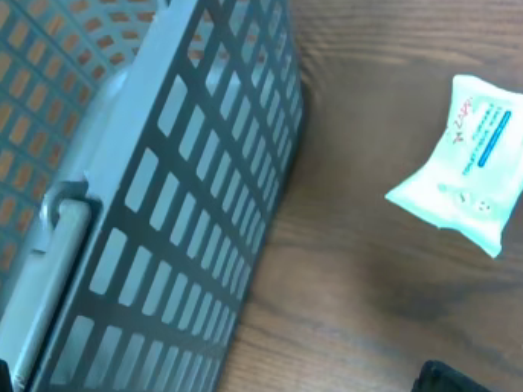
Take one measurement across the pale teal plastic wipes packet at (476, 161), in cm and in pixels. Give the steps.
True size ≈ 12.2 cm
Edges: (440, 228), (514, 93)
Size in the image = √((514 − 440)² + (228 − 93)²) = 154 px
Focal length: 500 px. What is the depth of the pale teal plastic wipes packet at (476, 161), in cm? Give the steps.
Depth = focal length × true size / size in the image = 500 × 12.2 / 154 = 39.6 cm
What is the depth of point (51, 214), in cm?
14.8
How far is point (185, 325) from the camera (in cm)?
28.0
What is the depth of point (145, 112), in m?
0.16
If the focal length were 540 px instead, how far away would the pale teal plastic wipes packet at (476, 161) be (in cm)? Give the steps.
Depth = focal length × true size / size in the image = 540 × 12.2 / 154 = 42.8 cm
